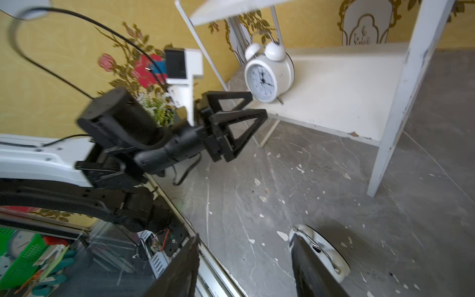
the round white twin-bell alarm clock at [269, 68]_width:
9 cm.
